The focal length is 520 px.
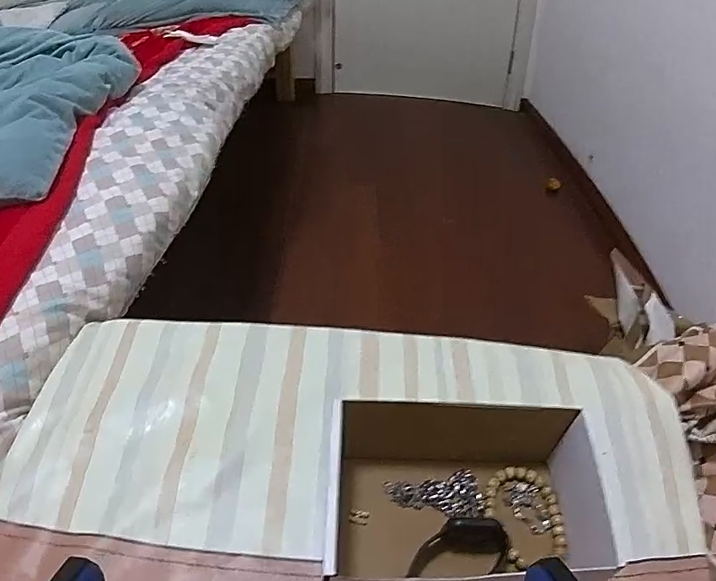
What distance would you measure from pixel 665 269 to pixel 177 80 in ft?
4.08

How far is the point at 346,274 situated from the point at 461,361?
32.30 inches

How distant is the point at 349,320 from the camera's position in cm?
113.9

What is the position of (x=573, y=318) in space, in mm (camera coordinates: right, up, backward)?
(537, -49, -1216)

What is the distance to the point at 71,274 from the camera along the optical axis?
50.1 centimetres

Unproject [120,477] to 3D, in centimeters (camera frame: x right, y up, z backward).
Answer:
(-18.0, -13.6, -34.3)

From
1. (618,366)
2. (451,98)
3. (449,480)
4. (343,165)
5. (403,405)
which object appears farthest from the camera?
(451,98)

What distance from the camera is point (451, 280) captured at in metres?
1.28

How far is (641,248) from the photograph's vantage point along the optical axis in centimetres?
134.2

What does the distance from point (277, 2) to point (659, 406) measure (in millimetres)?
1701

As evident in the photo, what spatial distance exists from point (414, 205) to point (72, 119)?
3.440ft

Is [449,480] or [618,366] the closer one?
[449,480]

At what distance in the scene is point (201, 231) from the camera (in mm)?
1377

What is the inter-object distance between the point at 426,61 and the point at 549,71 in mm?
548

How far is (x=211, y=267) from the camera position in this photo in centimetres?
125.4

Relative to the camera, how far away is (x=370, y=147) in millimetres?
1842

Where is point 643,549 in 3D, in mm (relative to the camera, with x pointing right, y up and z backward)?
(230, -185, -322)

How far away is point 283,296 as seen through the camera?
1184 millimetres

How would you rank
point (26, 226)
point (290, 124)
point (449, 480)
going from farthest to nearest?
point (290, 124)
point (26, 226)
point (449, 480)

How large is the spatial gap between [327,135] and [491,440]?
5.630 feet

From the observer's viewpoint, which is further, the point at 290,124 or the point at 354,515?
the point at 290,124

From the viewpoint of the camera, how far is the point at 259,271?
1253mm

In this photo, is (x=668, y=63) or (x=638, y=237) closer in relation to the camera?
(x=668, y=63)
